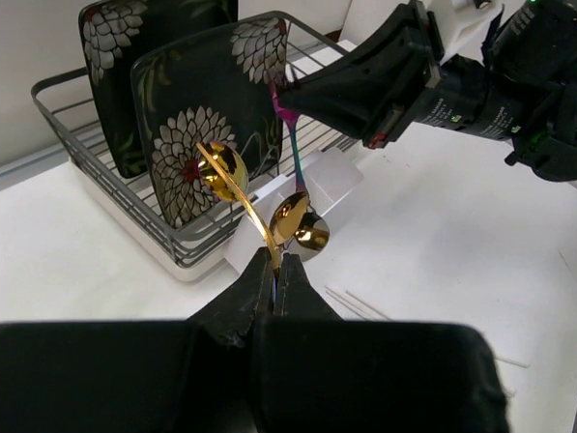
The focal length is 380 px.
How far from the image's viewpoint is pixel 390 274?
1.714ft

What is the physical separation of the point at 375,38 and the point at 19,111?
0.435m

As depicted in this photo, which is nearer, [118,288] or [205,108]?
[205,108]

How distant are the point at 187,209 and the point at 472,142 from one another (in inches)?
24.11

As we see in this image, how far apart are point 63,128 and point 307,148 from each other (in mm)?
337

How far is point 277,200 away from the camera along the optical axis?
37.9 centimetres

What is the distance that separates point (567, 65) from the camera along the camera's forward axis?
0.893 feet

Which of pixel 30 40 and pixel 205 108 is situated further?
pixel 30 40

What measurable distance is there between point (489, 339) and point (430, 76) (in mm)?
386

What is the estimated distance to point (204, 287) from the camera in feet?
1.473

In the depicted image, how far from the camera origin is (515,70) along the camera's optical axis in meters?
0.283

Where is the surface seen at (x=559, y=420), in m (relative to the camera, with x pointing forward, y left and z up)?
(0.447, -0.327, -0.247)

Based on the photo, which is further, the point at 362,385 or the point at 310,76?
the point at 310,76

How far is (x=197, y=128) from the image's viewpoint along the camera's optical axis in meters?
0.399

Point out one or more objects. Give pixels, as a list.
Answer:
- pink spoon (297, 161)

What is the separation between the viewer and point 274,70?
0.435 metres

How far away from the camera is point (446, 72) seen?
0.287 m

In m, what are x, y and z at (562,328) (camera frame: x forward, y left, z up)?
(0.533, -0.394, -0.161)
